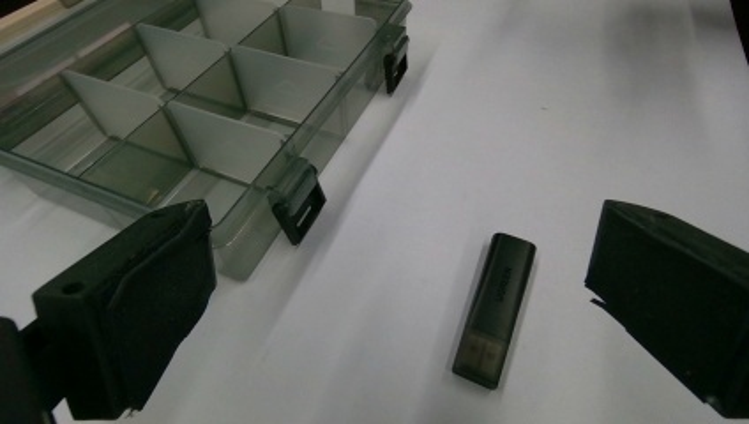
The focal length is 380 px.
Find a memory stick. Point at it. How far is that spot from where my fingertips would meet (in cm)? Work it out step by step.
Where the fingertips would meet: pixel (407, 237), depth ≈ 11.4 cm
Memory stick: pixel (493, 310), depth ≈ 14.4 cm
Forward = object depth - fingertip depth = 14.4 - 11.4 = 3.0 cm
Right of the fingertips ≈ 3.5 cm
Down from the fingertips ≈ 2.9 cm
Straight-line distance = sqrt(forward^2 + right^2 + down^2) = sqrt(3.0^2 + 3.5^2 + 2.9^2) = 5.4 cm
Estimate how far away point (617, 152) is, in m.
0.21
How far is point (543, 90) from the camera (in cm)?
24.1
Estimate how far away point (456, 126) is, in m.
0.22
